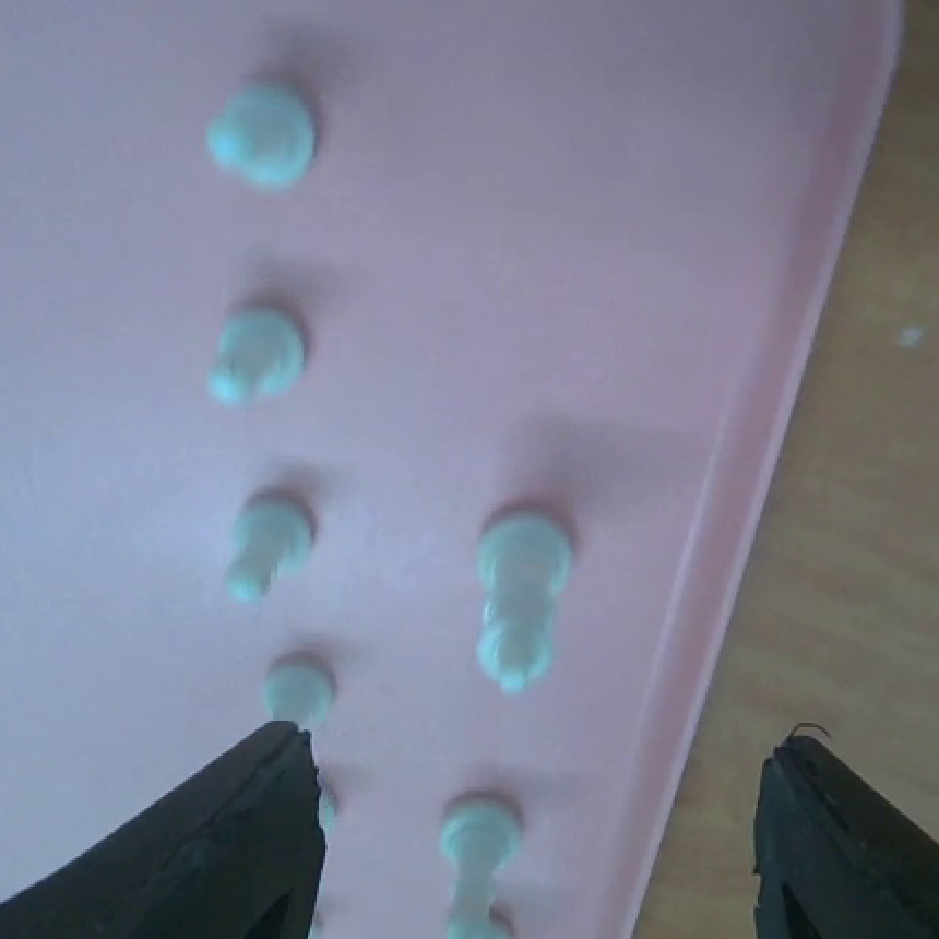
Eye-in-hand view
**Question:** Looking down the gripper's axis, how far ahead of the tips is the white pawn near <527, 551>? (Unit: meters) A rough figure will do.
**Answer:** 0.08 m

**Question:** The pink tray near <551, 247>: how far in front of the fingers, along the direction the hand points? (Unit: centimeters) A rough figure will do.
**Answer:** 9 cm

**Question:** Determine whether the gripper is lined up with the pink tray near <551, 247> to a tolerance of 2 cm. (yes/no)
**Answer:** No

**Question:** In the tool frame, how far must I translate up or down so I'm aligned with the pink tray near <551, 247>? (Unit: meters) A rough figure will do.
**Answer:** Up by 0.04 m

